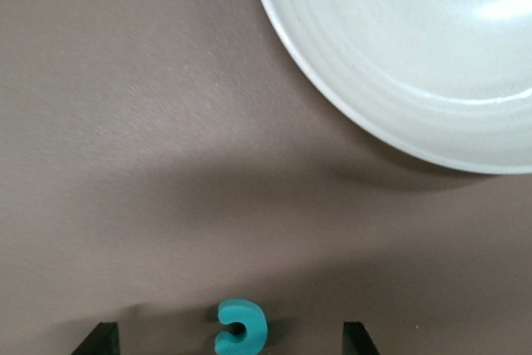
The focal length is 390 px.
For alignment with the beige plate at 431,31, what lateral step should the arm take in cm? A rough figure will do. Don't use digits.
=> Eight centimetres to the right.
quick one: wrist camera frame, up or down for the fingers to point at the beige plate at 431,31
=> Up.
